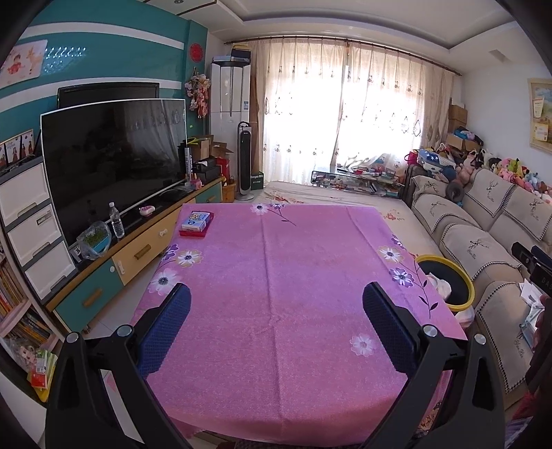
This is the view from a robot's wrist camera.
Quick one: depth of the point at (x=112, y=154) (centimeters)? 114.5 cm.
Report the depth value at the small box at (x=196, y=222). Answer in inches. 21.0 in.
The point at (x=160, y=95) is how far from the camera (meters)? 1.667 m.
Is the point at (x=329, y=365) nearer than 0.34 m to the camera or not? Yes.
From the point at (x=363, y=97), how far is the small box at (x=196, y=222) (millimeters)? 2924 mm.
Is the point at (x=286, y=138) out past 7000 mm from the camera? No.
